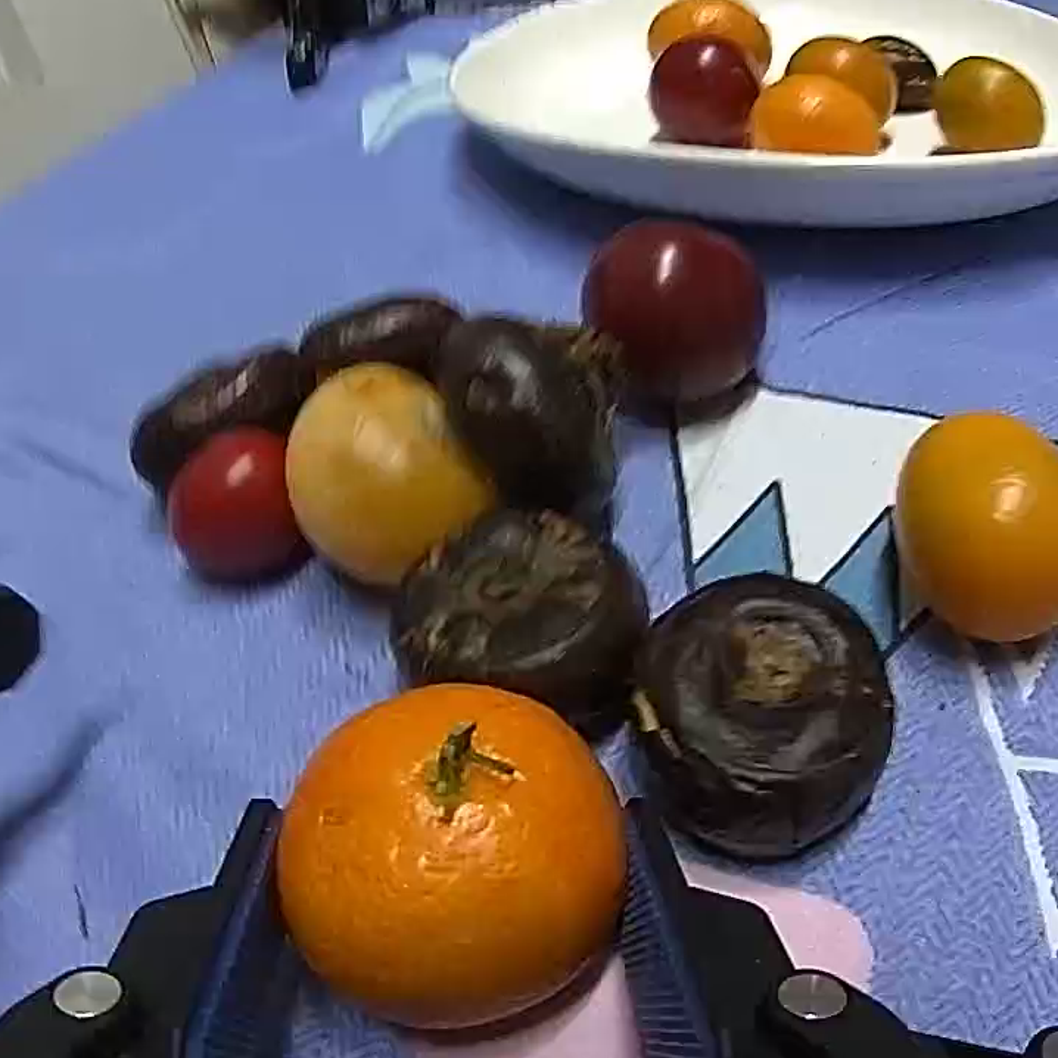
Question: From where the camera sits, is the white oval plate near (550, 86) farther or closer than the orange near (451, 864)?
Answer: farther

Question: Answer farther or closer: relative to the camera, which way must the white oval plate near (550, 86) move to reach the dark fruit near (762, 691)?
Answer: closer

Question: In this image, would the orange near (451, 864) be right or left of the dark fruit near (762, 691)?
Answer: left

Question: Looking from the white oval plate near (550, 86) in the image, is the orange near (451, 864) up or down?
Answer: down

